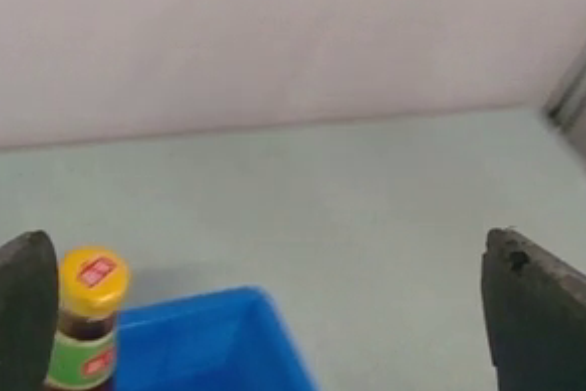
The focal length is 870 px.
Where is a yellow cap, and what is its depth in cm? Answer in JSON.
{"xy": [93, 271], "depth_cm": 38.6}
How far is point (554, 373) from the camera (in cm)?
11.7
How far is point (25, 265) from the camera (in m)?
0.134
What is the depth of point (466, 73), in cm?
88.6
